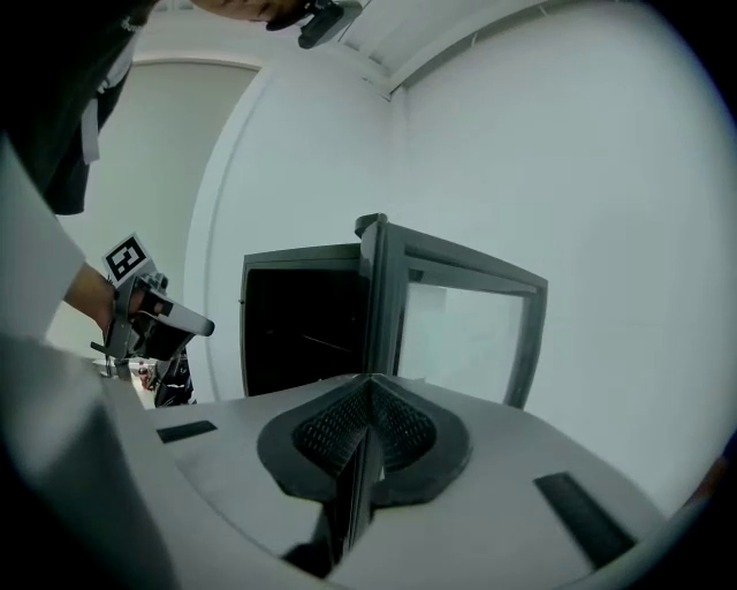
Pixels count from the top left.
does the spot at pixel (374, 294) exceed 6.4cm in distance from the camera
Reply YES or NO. YES
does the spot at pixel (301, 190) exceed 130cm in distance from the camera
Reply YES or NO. NO
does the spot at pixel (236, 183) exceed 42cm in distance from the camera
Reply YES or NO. YES
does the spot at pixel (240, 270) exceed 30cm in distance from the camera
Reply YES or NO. YES
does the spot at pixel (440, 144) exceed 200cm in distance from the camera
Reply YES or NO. NO
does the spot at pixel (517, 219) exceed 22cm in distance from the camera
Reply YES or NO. YES
